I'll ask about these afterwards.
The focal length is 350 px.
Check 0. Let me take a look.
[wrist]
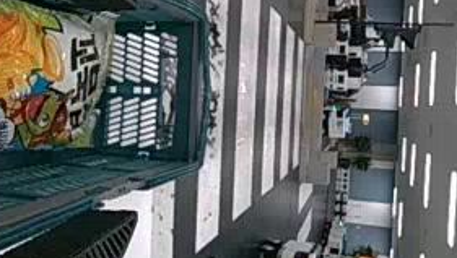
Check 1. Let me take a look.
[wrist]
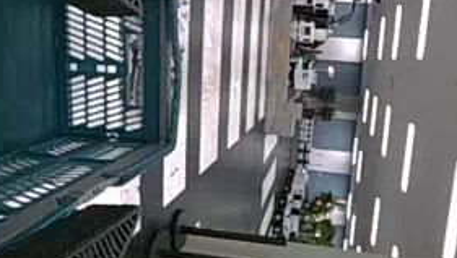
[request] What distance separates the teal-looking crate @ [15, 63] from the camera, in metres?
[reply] 0.41
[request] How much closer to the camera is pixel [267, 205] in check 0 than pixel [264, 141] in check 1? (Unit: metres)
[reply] 2.36
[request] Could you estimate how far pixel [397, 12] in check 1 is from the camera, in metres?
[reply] 7.54
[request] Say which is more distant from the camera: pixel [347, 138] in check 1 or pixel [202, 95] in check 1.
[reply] pixel [347, 138] in check 1
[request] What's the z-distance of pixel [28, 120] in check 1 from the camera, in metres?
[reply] 0.44
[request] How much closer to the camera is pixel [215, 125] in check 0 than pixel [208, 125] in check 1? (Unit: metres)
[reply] 0.69
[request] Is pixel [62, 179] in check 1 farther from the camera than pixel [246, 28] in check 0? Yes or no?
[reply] no
